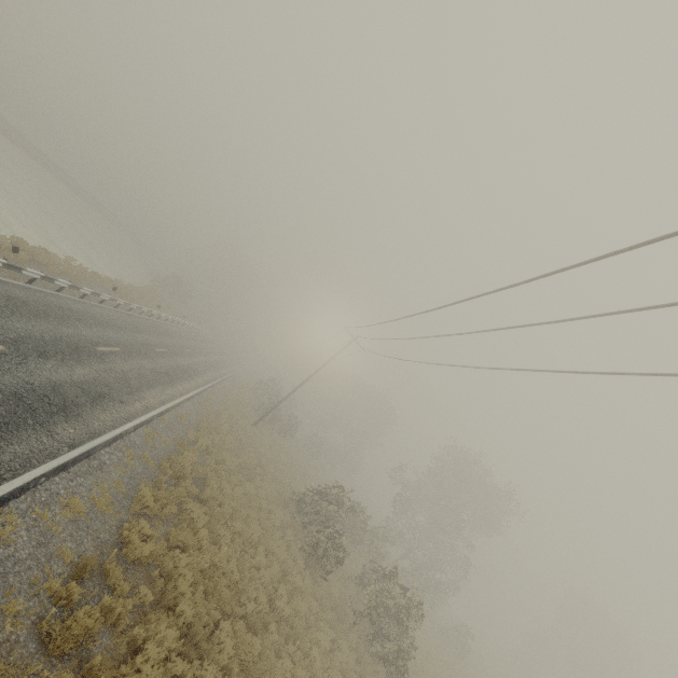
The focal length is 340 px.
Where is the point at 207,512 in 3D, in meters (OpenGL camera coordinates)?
(-4.86, -6.43, -12.77)

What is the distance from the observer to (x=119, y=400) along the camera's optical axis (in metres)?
13.2

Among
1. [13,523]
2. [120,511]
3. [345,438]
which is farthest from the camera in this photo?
[345,438]

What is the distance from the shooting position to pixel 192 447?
1608cm

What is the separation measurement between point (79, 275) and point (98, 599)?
1847 cm

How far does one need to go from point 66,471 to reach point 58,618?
357 cm

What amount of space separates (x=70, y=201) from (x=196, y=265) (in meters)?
21.8

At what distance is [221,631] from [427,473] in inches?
1079

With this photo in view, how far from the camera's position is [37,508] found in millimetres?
7120

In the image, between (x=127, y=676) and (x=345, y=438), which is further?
(x=345, y=438)

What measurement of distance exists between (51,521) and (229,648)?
5.03 metres

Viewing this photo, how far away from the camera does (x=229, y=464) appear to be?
1750 cm

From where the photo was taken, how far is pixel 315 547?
16.8 meters

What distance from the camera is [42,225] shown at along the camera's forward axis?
25.8m

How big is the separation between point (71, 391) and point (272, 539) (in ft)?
34.2

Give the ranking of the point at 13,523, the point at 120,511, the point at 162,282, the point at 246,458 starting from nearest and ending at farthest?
the point at 13,523 < the point at 120,511 < the point at 246,458 < the point at 162,282

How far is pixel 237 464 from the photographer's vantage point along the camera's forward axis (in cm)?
1879

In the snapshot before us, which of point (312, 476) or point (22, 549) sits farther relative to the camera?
point (312, 476)

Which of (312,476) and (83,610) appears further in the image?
(312,476)
